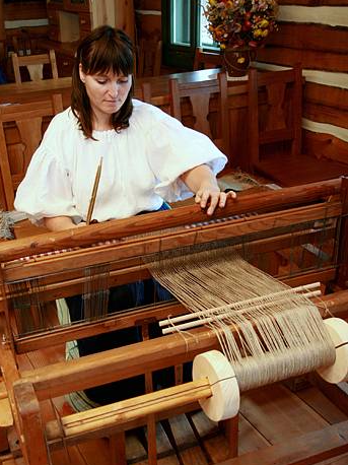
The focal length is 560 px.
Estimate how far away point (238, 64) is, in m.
3.100
